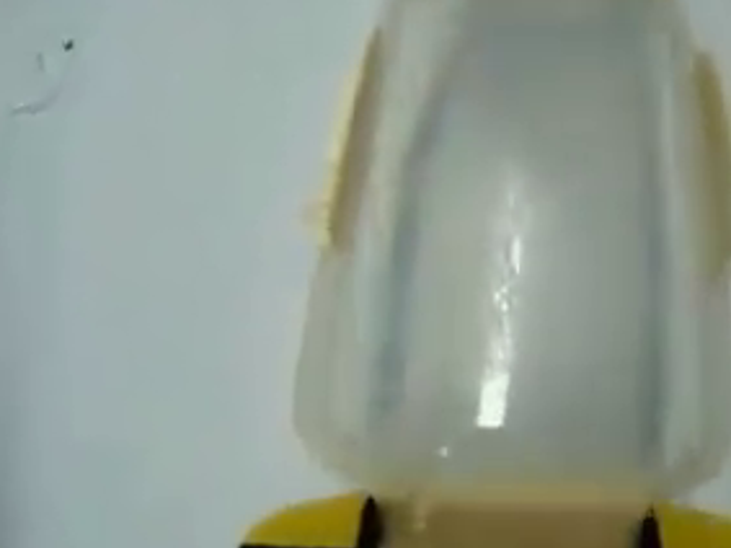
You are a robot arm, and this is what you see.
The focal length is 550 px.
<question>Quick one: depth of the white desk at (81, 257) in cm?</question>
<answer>28.5 cm.</answer>
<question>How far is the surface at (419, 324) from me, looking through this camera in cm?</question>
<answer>19.4 cm.</answer>
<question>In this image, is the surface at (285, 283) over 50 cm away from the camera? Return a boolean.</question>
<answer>False</answer>
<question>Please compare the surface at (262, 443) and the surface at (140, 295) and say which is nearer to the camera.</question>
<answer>The surface at (262, 443).</answer>
